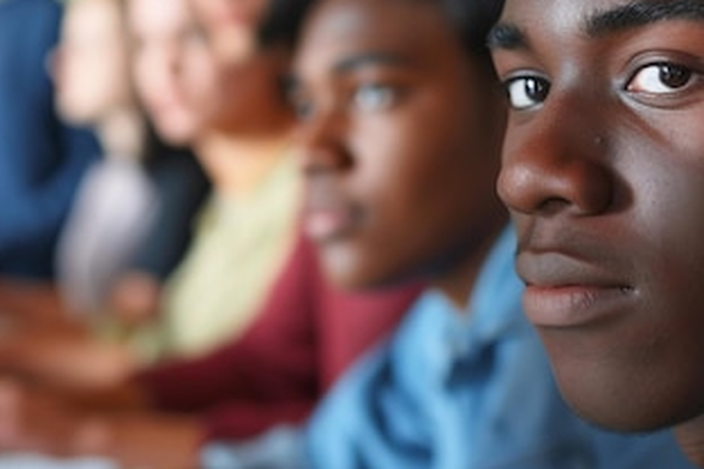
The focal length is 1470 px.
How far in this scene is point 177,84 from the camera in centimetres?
256

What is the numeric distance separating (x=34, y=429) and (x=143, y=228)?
116 cm

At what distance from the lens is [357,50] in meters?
1.28

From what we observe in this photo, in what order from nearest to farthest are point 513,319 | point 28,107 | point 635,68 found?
point 635,68, point 513,319, point 28,107

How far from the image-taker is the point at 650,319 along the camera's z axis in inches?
24.2

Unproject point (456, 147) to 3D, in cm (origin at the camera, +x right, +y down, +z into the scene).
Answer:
(9, -8, 126)

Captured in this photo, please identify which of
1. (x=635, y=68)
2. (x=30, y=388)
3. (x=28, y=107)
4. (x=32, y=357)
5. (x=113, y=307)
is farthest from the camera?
(x=28, y=107)

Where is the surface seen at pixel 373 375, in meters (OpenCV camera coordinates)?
(0.02, 0.14, 1.47)

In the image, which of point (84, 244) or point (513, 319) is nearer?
point (513, 319)

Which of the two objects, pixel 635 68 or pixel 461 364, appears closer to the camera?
pixel 635 68

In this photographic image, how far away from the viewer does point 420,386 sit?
139 centimetres

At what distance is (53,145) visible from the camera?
373 centimetres

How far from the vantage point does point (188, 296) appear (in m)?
2.41

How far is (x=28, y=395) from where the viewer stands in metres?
1.89

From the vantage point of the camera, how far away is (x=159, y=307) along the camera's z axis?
8.80ft

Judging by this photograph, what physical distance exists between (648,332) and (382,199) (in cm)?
66

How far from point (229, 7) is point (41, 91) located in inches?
59.9

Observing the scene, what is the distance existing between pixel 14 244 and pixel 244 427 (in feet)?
6.00

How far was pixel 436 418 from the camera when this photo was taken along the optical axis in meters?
1.36

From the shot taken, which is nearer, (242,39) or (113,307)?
(242,39)

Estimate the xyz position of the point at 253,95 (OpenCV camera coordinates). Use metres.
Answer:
(-0.15, -0.21, 2.21)

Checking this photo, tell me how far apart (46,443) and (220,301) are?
1.86ft

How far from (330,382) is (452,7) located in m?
0.75
